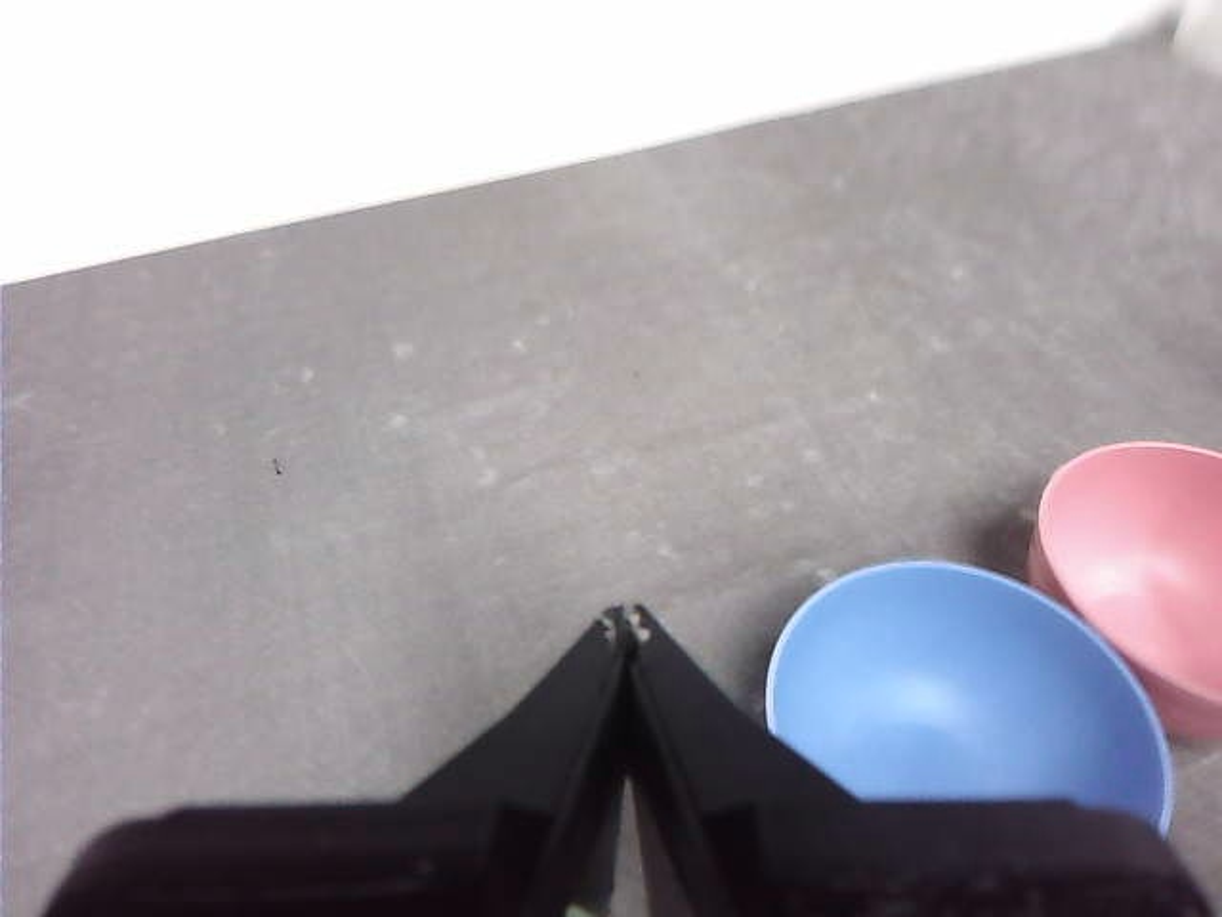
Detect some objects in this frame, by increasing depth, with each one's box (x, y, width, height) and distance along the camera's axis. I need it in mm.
blue bowl: [766, 562, 406, 271], 413 mm
pink bowl: [1029, 443, 193, 294], 466 mm

